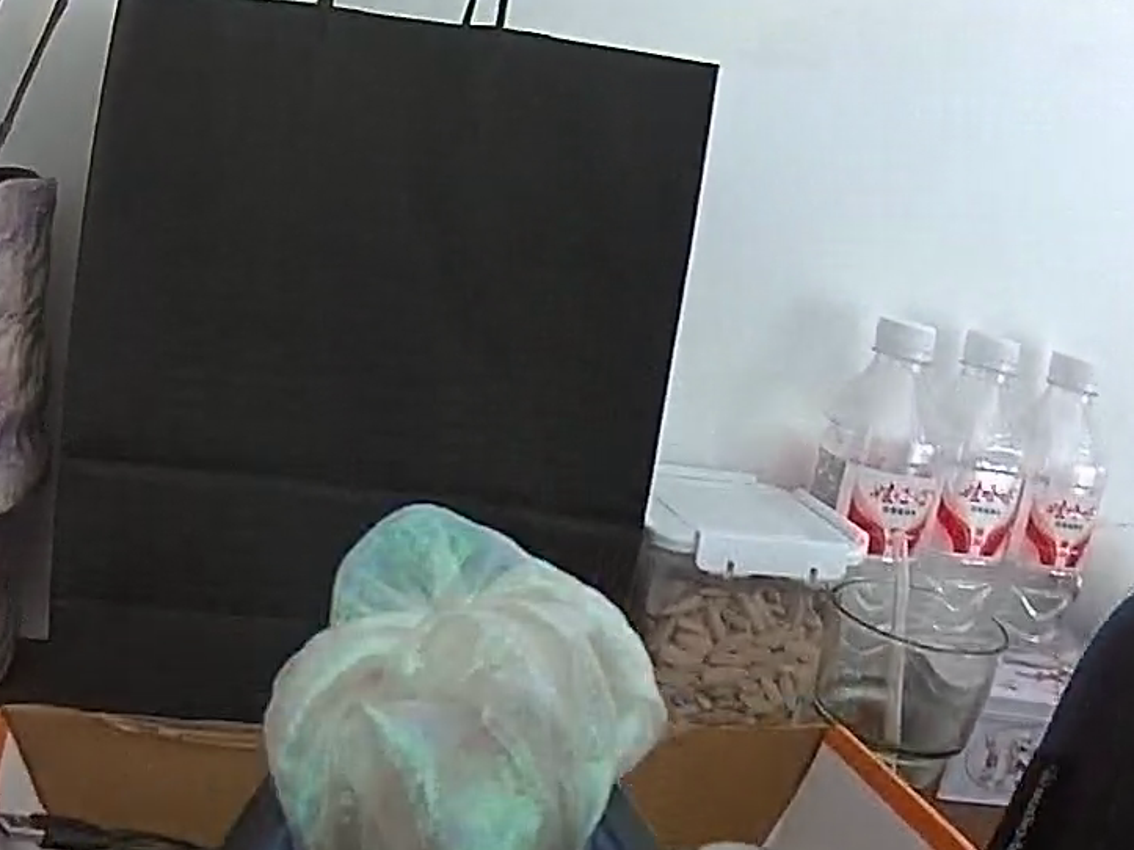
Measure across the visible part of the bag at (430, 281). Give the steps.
Physical size ≈ 25.2 cm
Edge pixels: (83, 237), (679, 314)
Size in pixels = √((679 − 83)² + (314 − 237)²) = 601 px
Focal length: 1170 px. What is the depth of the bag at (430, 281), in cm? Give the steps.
Distance = focal length × physical size ÷ size in pixels = 1170 × 25.2 ÷ 601 = 49.1 cm
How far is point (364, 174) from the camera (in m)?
0.47
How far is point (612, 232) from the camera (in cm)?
47.6
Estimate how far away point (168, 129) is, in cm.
45.6
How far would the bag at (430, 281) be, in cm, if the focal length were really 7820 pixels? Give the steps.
Distance = focal length × physical size ÷ size in pixels = 7820 × 25.2 ÷ 601 = 327.9 cm
